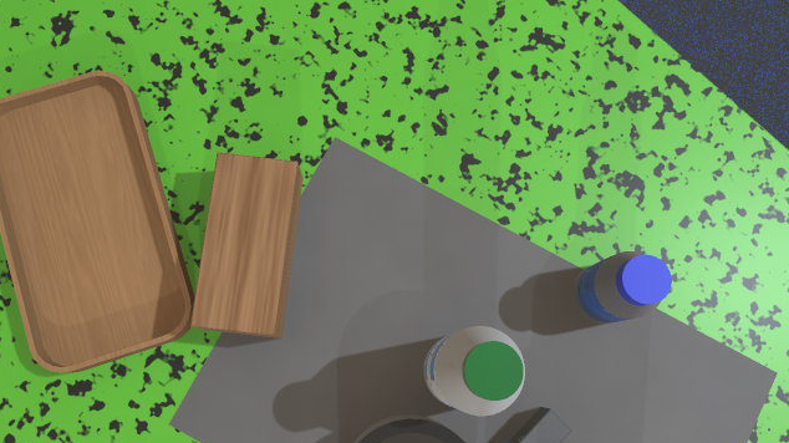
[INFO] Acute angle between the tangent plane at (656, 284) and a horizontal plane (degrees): 0
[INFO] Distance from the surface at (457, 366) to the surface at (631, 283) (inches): 4.9
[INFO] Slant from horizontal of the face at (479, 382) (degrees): 0
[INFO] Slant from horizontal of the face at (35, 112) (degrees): 0
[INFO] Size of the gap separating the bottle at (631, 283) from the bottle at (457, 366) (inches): 2.7
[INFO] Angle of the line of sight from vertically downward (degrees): 11
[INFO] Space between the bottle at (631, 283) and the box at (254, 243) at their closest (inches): 7.9
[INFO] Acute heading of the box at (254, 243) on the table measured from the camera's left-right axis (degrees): 84
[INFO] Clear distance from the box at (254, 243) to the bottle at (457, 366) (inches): 4.0
